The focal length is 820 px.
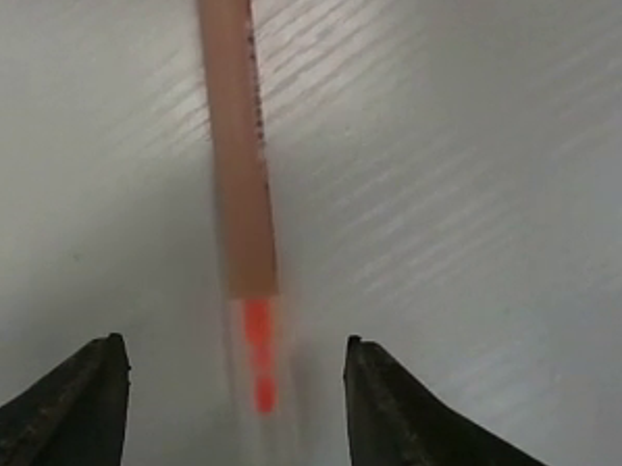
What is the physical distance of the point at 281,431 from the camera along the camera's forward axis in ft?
0.601

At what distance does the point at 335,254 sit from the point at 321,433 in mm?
41

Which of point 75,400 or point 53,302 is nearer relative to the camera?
point 75,400

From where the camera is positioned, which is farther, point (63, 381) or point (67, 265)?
point (67, 265)

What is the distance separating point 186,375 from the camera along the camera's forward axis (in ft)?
0.592

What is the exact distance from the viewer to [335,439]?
185mm

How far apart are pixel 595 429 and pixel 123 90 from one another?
0.132 metres

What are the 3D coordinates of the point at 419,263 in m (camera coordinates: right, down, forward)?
(0.024, 0.007, 0.184)

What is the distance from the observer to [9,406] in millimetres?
107

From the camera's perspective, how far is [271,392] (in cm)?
18.2

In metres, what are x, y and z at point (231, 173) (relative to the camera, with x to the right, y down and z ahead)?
(-0.017, -0.013, 0.176)

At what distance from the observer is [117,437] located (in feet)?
0.466

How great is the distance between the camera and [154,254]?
0.584 feet

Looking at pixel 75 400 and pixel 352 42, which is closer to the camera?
pixel 75 400

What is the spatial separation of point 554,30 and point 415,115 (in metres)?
0.036

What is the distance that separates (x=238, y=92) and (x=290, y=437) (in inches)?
3.05

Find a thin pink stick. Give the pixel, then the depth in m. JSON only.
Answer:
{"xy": [240, 154], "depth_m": 0.176}

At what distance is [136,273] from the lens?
7.00 inches
